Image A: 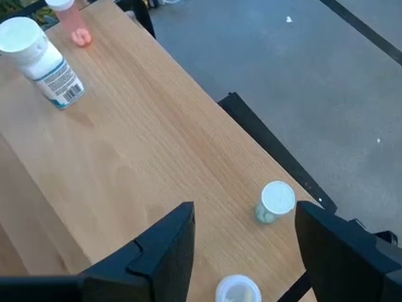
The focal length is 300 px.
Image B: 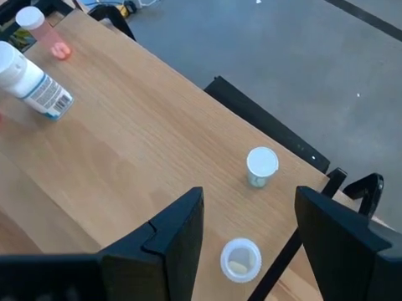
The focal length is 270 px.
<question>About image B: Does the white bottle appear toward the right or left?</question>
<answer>left</answer>
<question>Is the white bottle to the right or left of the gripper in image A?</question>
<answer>left</answer>
